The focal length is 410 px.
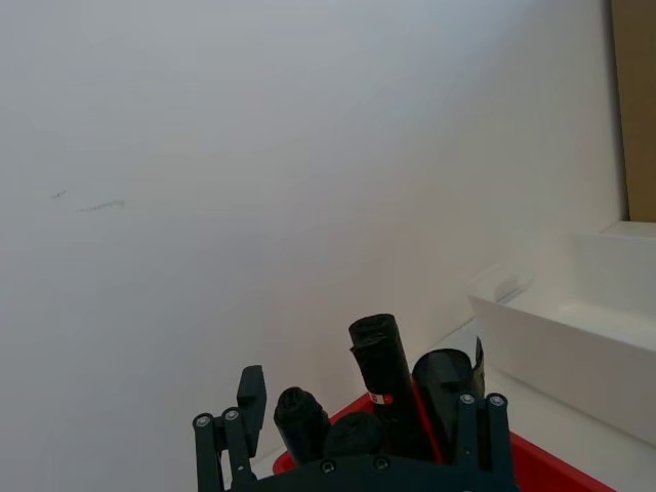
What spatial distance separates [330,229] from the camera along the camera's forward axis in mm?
517

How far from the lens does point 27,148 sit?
36.8 centimetres

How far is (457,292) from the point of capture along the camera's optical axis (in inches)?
24.64

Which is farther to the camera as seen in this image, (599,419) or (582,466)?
(599,419)

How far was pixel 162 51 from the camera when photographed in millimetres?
410

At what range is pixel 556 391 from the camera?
43.4cm

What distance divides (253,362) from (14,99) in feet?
1.173

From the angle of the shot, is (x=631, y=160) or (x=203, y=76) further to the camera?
(x=631, y=160)

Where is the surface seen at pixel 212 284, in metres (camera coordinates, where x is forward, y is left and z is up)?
(0.456, 0.133, -0.050)

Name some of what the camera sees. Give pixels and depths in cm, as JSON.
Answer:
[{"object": "tan strip", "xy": [636, 103], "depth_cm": 71.4}]

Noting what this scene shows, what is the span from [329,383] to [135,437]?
235mm

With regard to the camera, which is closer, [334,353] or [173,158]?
[173,158]

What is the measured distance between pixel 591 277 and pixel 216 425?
1.855ft

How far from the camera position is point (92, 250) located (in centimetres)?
39.9

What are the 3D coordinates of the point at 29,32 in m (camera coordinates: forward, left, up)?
(0.360, 0.271, 0.187)

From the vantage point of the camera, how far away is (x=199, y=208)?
1.450 ft

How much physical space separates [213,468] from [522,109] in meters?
0.687

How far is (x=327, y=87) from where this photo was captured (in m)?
0.496
